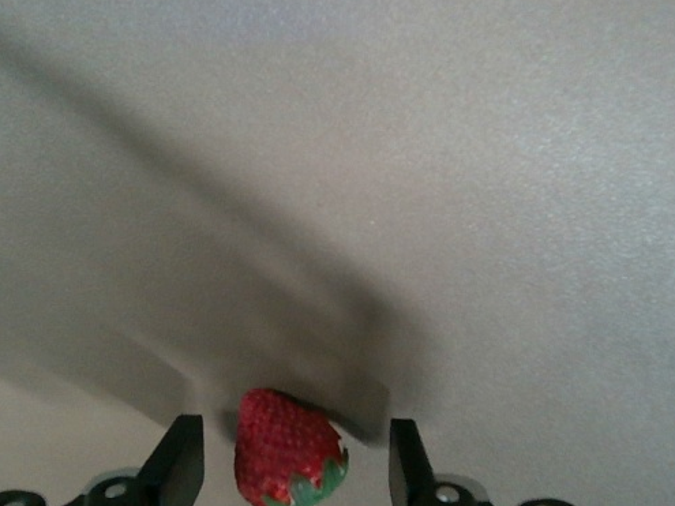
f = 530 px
Input: Please give distance of the surface at (326, 145) from the strawberry located at (285, 457).
Output: 85 millimetres.
Input: From where this photo was taken, how far away is the strawberry located at (285, 457)?
Output: 144 millimetres.
Input: Where along the depth axis is the surface at (160, 87), counting from the camera?
Output: 133 millimetres.
Input: how far away is the surface at (437, 311) from the camera in this shot
Output: 148 millimetres.
Input: distance from camera to the surface at (578, 363)?
Output: 151 millimetres.
Input: What is the depth value of the surface at (326, 145)?
Output: 135 millimetres.
